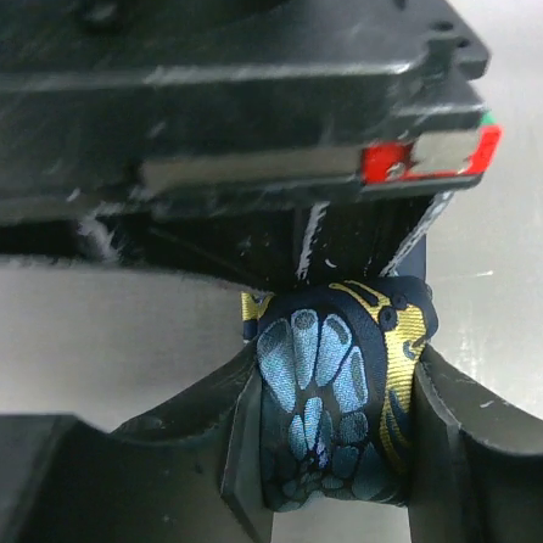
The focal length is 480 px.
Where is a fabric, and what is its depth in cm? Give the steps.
Pixel: (340, 346)
Edge pixels: (342, 283), (356, 498)
Apparent size = √((356 − 342)² + (498 − 283)²) = 215 px
Physical size ≈ 4.9 cm
Depth = focal length × physical size / apparent size = 480 × 4.9 / 215 = 10.9 cm
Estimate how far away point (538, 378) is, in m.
0.161
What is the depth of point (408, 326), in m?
0.113
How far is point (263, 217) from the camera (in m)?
0.100
